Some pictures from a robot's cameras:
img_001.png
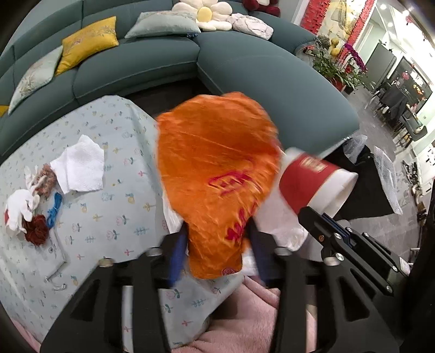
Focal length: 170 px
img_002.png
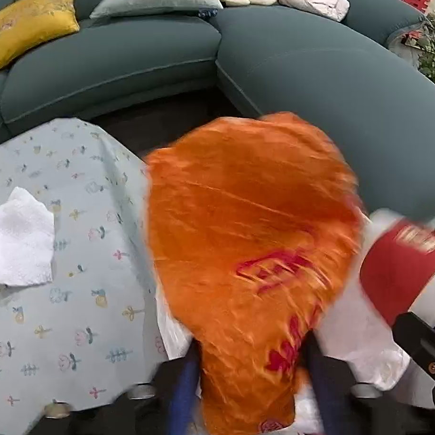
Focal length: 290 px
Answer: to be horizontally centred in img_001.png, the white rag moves right.
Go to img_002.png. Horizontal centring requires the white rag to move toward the right.
